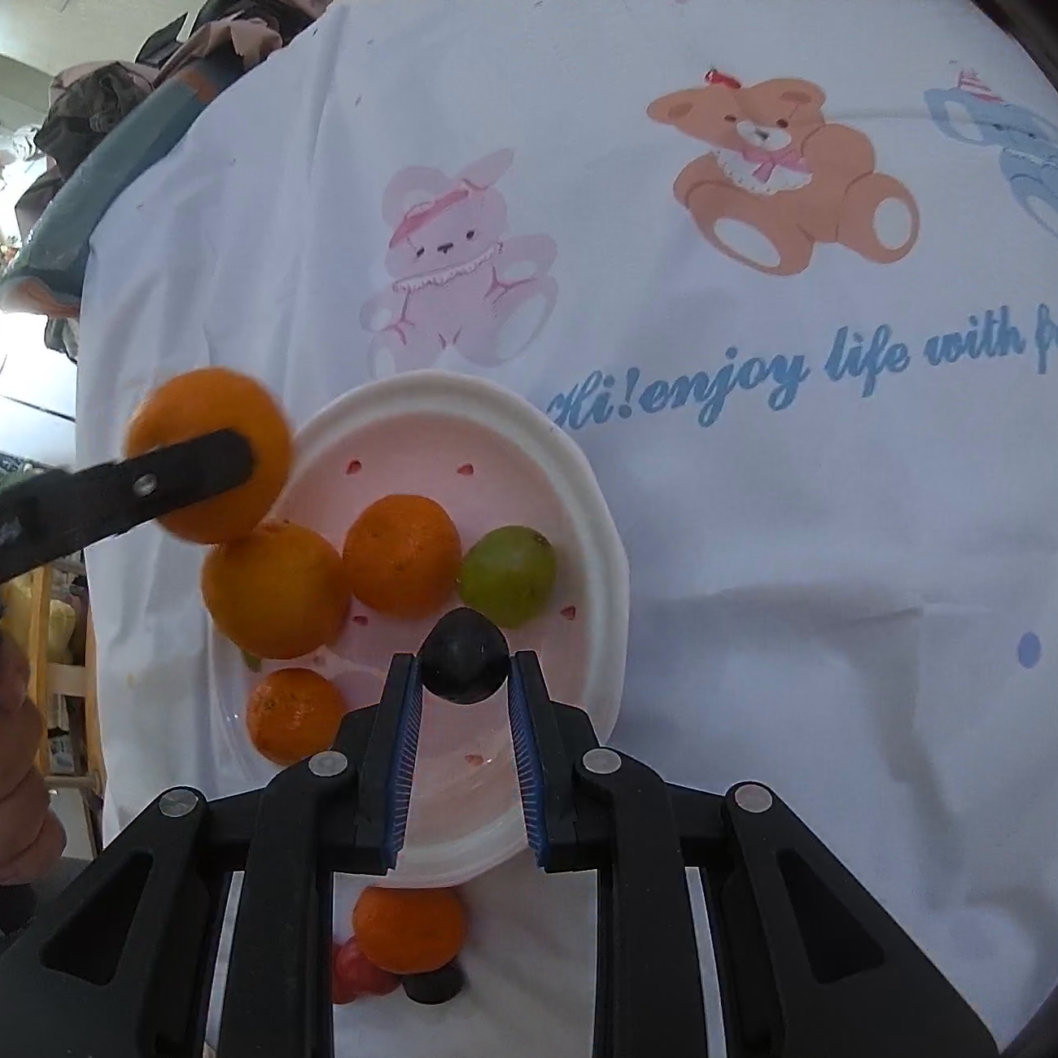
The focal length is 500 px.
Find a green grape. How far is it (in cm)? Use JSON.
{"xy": [509, 574], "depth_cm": 15.4}
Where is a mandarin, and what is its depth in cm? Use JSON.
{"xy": [408, 929], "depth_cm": 13.9}
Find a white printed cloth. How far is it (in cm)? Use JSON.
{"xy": [810, 570], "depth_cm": 11.6}
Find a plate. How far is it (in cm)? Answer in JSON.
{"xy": [591, 522], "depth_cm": 14.4}
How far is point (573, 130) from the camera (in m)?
0.186
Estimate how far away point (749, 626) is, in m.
0.124
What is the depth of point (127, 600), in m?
0.292
